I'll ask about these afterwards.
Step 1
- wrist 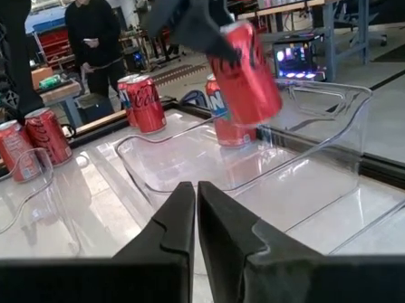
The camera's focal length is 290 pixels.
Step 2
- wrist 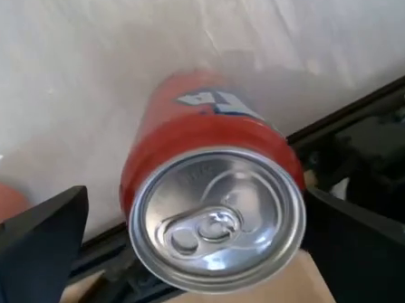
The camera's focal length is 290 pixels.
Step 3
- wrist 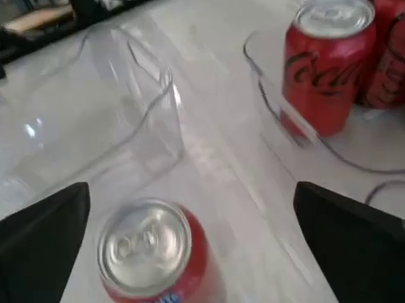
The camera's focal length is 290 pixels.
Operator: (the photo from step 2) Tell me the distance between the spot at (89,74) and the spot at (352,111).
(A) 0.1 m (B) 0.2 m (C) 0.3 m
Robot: B
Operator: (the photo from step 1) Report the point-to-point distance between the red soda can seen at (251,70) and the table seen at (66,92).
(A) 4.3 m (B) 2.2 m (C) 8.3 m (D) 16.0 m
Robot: B
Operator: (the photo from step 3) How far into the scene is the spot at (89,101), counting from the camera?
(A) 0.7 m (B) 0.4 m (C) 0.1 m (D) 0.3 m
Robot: B
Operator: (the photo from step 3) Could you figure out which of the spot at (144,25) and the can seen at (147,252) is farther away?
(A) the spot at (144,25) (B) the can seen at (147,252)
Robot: A
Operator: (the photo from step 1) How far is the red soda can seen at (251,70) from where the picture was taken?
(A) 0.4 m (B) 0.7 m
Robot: A
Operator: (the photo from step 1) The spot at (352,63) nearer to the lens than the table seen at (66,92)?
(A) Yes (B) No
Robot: B
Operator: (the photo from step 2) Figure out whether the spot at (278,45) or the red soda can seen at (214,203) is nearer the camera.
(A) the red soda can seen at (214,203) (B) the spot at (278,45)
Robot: A
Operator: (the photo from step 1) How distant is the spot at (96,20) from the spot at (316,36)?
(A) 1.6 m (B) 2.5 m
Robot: B
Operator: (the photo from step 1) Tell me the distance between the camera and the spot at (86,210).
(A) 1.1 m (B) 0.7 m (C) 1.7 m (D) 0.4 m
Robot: D
